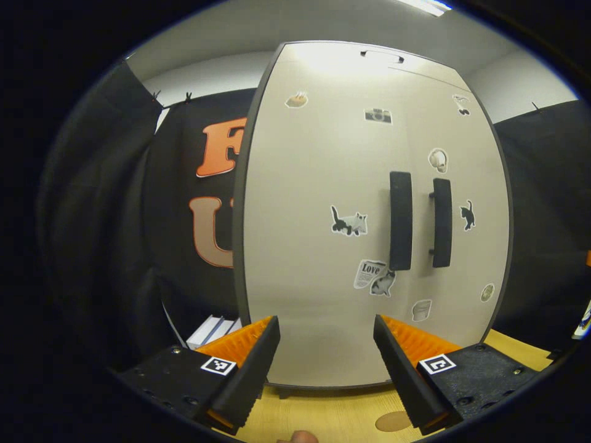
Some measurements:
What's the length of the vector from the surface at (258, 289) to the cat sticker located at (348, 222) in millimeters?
152
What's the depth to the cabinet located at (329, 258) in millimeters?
238
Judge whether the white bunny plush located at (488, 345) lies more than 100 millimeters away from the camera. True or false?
white bunny plush not visible
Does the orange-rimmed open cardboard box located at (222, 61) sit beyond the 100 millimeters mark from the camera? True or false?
not in frame
